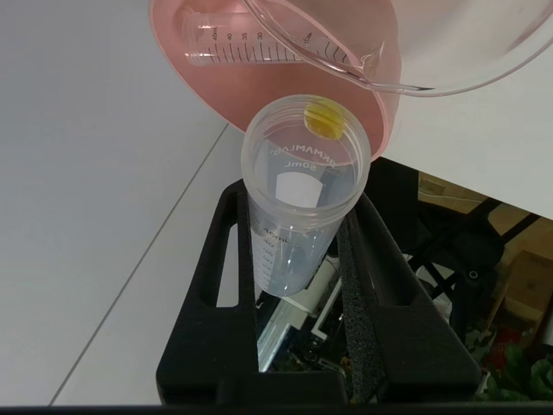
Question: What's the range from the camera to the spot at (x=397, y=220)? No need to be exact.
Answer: 113 cm

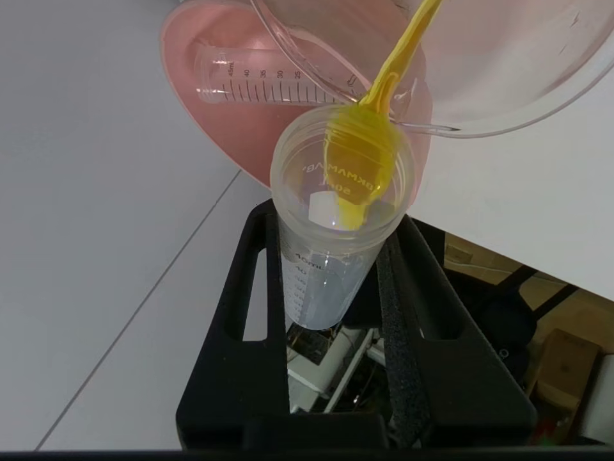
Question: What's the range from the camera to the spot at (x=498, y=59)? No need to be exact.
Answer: 20 cm

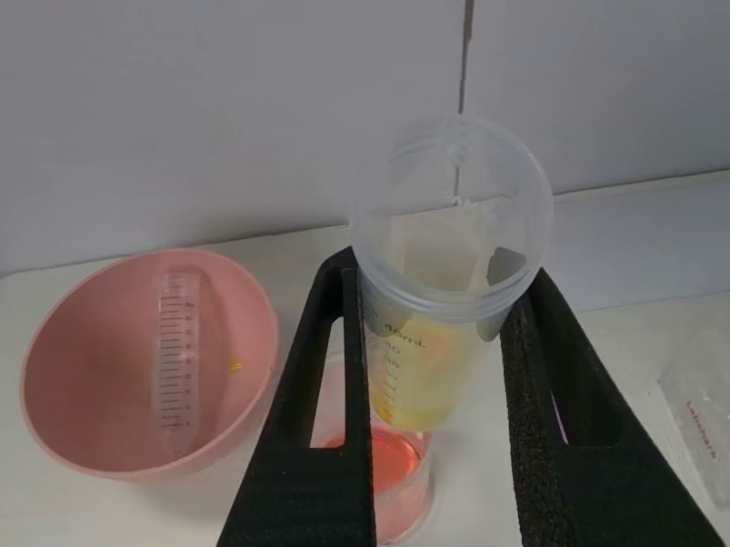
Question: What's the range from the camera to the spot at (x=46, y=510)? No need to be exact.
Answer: 37 cm

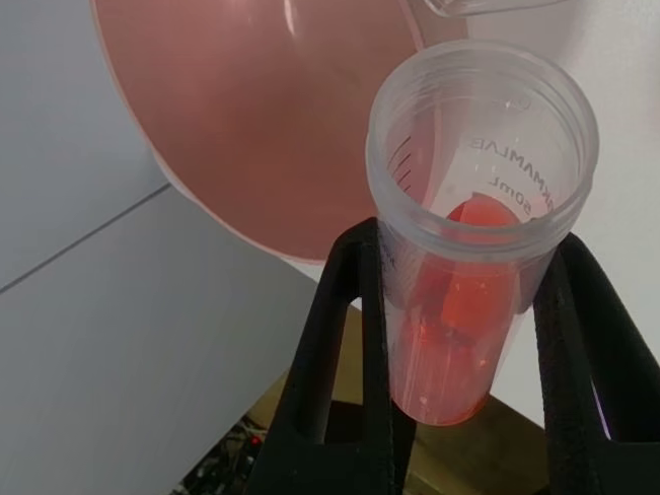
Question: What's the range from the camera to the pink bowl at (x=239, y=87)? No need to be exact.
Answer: 30 cm

